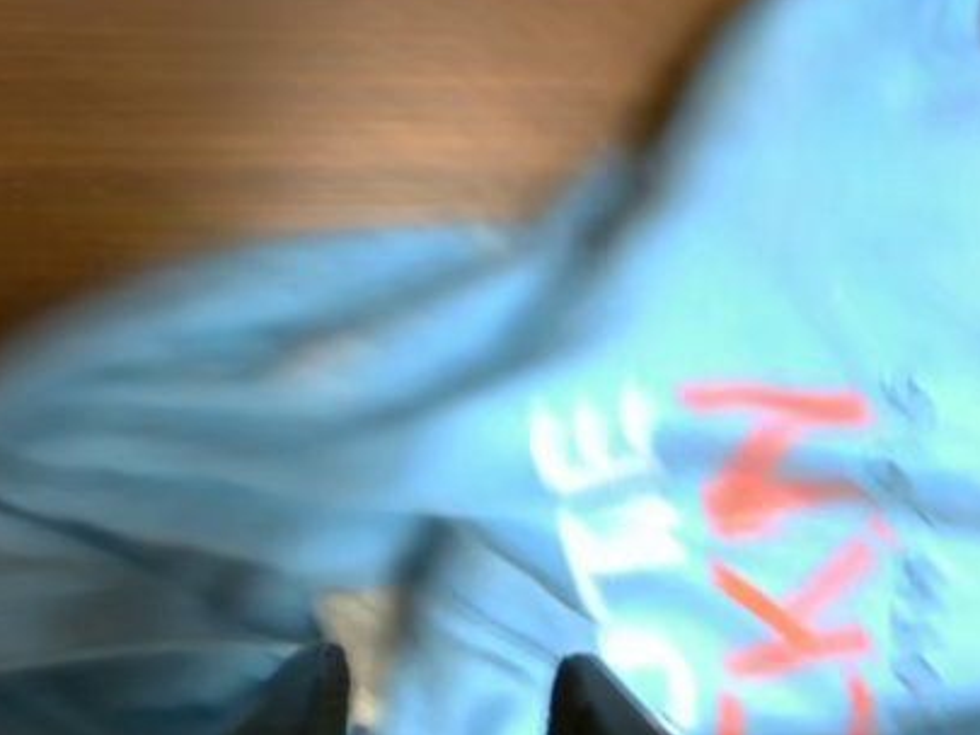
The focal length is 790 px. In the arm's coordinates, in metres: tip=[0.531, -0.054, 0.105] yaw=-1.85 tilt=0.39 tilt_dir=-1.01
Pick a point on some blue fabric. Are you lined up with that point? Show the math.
Blue fabric: pixel (768, 424)
Going straight down, the gripper lands at: (337, 465)
Error right in the image ≈ 0.123 m
Error up in the image ≈ 0.006 m
Image right, in the arm's axes = (cos(yaw), sin(yaw)) = (cos(-1.85), sin(-1.85)) = (-0.276, -0.961)
Image up, in the arm's axes = (-sin(yaw), cos(yaw)) = (0.961, -0.276)
Move = error right × image right + error up × image up = 0.123 × (-0.276, -0.961) + 0.006 × (0.961, -0.276) = (-0.028, -0.120) m
New position = tip + move = (0.531, -0.054) + (-0.028, -0.120) = (0.503, -0.174) m
Length of the move = √((-0.028)² + (-0.120)²) = 0.123 m
Lined up (within 0.02 m)? 0.123 ≥ 0.02, so no
